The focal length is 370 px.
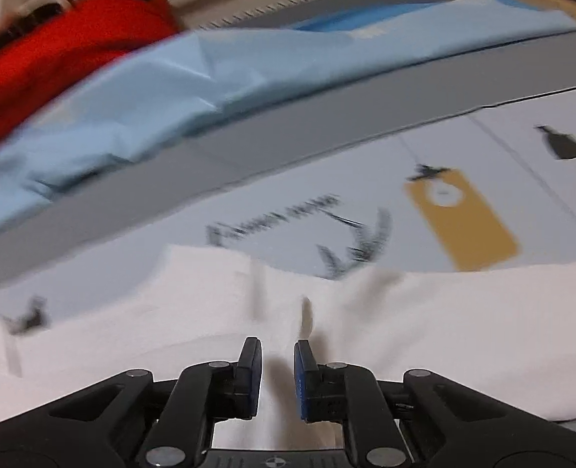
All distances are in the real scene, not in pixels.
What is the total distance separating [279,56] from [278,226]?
0.308 m

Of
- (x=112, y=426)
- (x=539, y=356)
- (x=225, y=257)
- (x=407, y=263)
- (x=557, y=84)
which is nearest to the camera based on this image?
(x=112, y=426)

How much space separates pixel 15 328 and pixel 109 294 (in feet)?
0.503

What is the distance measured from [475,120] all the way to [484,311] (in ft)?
0.812

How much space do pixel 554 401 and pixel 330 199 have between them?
253 millimetres

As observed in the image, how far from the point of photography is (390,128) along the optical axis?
0.401m

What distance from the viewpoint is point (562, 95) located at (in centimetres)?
37.4

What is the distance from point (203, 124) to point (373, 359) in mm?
405

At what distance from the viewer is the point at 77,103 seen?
0.518 metres

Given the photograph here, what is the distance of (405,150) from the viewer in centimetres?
36.8

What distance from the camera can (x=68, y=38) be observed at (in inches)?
19.45

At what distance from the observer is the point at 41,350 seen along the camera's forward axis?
0.313m

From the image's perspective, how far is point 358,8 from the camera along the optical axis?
29.98 inches

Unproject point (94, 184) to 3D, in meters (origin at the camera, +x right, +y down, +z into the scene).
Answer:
(-0.297, -0.081, 0.519)

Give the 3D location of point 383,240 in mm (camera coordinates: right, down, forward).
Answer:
(77, 4, 297)

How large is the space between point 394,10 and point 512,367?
0.767m

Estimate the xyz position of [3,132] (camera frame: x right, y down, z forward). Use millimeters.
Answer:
(-530, -203, 536)

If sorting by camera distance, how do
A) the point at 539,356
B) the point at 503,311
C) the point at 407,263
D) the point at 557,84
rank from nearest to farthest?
the point at 539,356 < the point at 503,311 < the point at 407,263 < the point at 557,84

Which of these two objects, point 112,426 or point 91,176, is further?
point 91,176

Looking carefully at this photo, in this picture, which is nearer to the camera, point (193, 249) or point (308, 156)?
point (193, 249)

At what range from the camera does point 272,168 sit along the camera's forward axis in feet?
1.329

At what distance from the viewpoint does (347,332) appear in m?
0.243

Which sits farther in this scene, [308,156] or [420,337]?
[308,156]
